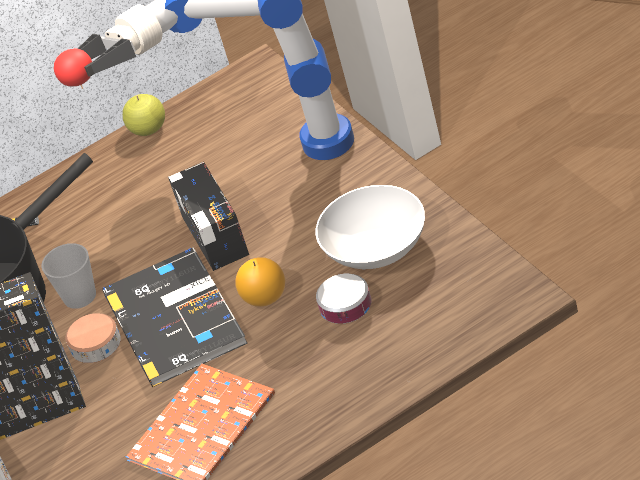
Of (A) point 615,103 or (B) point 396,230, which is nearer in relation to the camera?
(B) point 396,230

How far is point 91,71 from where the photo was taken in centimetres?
343.4

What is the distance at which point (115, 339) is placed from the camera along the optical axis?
11.104 feet

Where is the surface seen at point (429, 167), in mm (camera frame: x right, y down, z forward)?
(255, -169, 4889)

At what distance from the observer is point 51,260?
3.478 metres

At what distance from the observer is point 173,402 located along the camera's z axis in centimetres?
327.1

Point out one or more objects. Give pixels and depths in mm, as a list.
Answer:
- box (208, 216): 3436 mm

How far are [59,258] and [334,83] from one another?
1.814m

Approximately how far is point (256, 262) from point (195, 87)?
593mm

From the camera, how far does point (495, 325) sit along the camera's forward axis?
3255 mm

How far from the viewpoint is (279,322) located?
11.030 feet

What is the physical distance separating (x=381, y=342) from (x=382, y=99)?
168.0 cm

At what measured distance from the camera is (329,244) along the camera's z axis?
343.1 centimetres

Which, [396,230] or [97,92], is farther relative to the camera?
[97,92]

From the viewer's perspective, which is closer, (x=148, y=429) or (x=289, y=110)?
(x=148, y=429)

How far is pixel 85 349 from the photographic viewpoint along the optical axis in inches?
132.46

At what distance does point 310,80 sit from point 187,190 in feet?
0.906

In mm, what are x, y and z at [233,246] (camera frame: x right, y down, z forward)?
(-143, 11, 3467)
